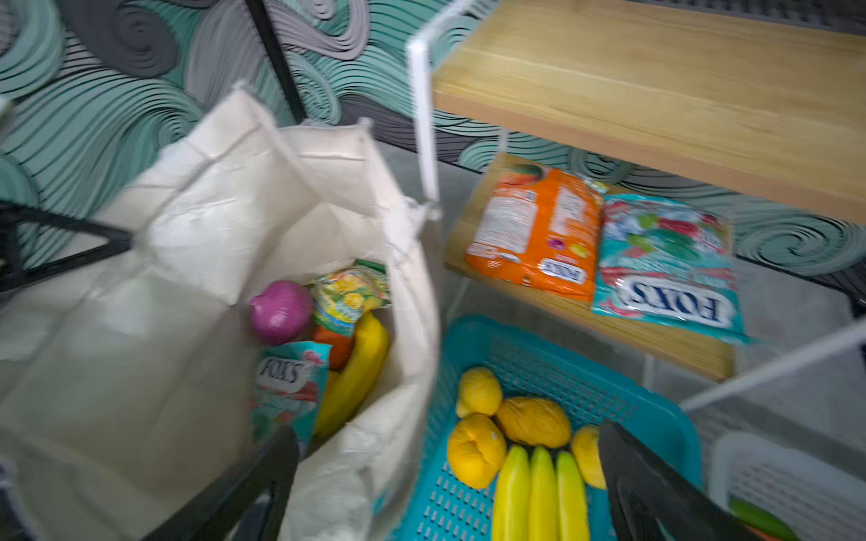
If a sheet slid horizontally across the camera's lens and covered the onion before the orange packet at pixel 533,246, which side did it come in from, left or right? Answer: left
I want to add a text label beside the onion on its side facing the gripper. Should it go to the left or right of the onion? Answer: right
